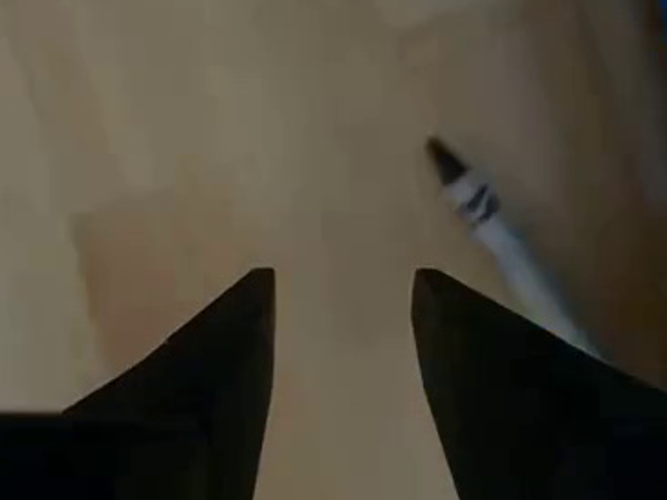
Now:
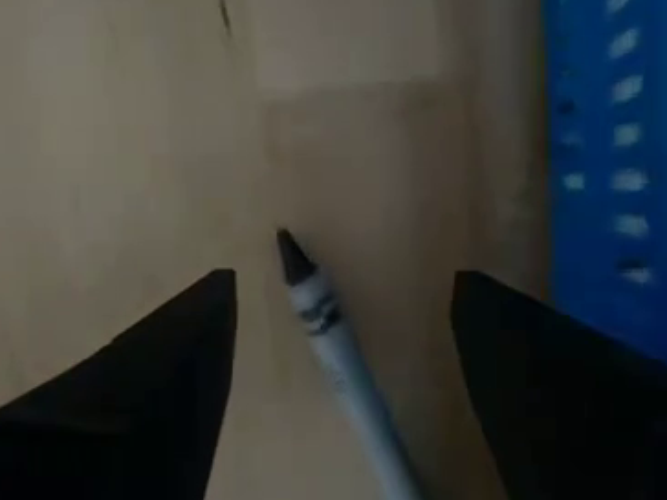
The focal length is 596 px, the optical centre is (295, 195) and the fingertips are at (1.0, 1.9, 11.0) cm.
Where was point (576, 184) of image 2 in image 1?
out of view
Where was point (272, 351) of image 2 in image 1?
[439, 247]
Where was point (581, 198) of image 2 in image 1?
out of view
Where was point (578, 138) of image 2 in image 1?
out of view
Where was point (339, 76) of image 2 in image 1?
out of view
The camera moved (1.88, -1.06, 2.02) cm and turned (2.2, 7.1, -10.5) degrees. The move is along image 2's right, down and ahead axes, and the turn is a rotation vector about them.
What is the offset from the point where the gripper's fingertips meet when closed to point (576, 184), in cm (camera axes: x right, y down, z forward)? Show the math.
In image 1: out of view, so can't triangulate
Depth ≈ 11.6 cm
Right of the camera = (x − centre x) × depth ÷ focal length = (576 − 295) × 11.6 ÷ 596 = 5.5 cm
Down from the camera = (y − centre y) × depth ÷ focal length = (184 − 195) × 11.6 ÷ 596 = -0.2 cm
From the fingertips = (right, down, depth) − fingertips = (5.5, -0.2, 11.6) − (1.0, 1.9, 11.0) = (4.5, -2.1, 0.6) cm
Between the fingers? maybe
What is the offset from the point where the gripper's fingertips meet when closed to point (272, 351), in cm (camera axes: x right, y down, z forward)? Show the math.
In image 1: (439, 247)
Lens distortion: small
With the camera's turn undone = (439, 247) rotated by (-2.2, -7.1, 10.5) degrees = (350, 287)
Disparity in x = 350 − 272 = 78 px
Pixels from centre = 350 − 295 = 55 px
Depth = (focal length × move right − pixels from centre × move ahead) ÷ disparity = (596 × 1.88 − 55 × 2.02) ÷ 78 = (1120.48 − 111.1) ÷ 78 = 1009.38 ÷ 78 = 12.9 cm
Right of the camera = (x − centre x) × depth ÷ focal length = (272 − 295) × 12.9 ÷ 596 = -0.5 cm
Down from the camera = (y − centre y) × depth ÷ focal length = (351 − 195) × 12.9 ÷ 596 = 3.4 cm
From the fingertips = (right, down, depth) − fingertips = (-0.5, 3.4, 12.9) − (1.0, 1.9, 11.0) = (-1.5, 1.5, 1.9) cm
Between the fingers? no
